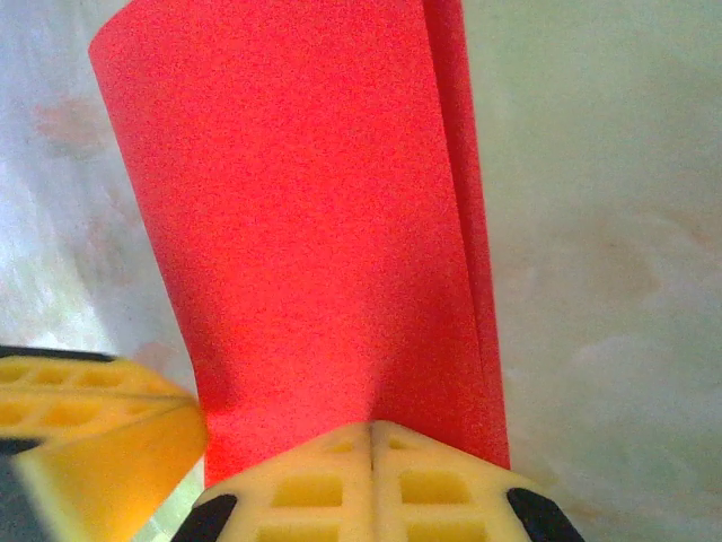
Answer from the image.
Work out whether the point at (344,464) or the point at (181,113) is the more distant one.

The point at (181,113) is the more distant one.

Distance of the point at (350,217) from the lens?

Roughly 8.1cm.

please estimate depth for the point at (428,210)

Depth: 7.1cm.

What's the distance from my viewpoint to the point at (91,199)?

It's roughly 15.3cm from the lens.

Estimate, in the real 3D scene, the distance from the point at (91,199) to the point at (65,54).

It's about 4.6cm.

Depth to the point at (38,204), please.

Looks like 19.0cm.

